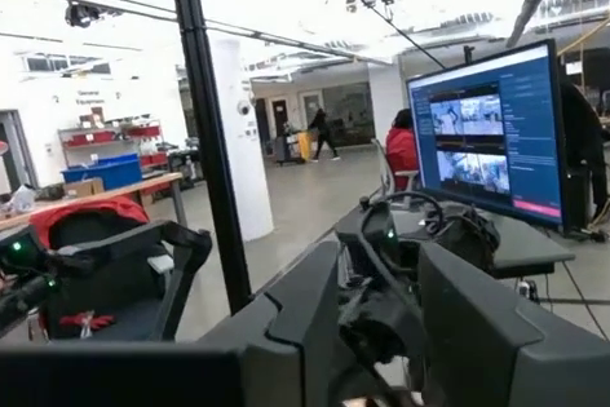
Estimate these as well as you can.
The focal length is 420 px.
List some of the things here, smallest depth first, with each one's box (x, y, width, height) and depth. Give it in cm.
black computer monitor: [407, 40, 158, 189], 110.4 cm
red jacket: [30, 196, 119, 51], 215.5 cm
cardboard box: [63, 178, 40, 20], 326.2 cm

